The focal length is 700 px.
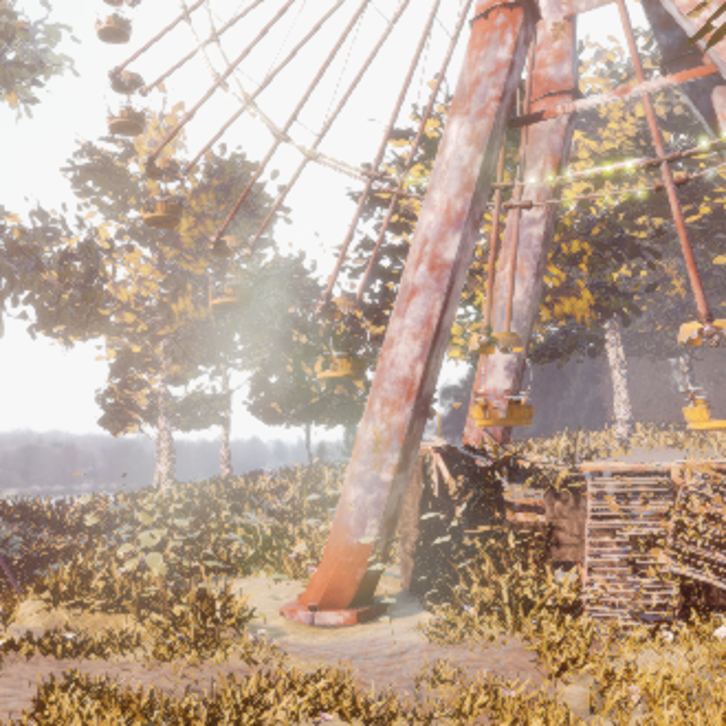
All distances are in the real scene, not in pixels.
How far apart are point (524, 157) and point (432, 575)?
12924 millimetres

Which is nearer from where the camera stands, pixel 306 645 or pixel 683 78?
pixel 306 645

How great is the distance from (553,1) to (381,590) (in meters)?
19.9

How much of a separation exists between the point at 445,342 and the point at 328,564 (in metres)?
6.21

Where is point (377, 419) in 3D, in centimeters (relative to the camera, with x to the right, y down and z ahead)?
(27, 126, 1802)

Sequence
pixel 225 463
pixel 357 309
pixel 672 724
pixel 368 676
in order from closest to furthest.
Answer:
pixel 672 724, pixel 368 676, pixel 357 309, pixel 225 463

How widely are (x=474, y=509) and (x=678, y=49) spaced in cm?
1558

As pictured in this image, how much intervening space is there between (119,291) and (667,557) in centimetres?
4047

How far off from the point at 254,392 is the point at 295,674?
149 ft

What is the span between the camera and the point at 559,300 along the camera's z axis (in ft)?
98.9

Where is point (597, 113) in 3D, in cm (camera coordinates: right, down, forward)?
(2055, -2236, 6202)

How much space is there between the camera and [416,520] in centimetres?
2012

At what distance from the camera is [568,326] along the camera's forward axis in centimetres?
3577

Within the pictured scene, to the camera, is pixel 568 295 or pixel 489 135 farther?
pixel 568 295

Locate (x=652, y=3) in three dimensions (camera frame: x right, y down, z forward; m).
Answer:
(9.35, -11.75, 22.40)

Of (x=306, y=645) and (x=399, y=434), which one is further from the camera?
(x=399, y=434)

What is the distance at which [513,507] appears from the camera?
20055 mm

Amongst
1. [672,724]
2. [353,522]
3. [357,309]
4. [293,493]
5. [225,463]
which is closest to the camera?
[672,724]

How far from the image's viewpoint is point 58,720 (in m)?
9.69

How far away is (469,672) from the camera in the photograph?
13.5 metres

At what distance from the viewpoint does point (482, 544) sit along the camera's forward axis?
19100 mm

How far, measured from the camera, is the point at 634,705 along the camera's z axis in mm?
12601

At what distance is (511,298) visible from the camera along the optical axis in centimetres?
2248
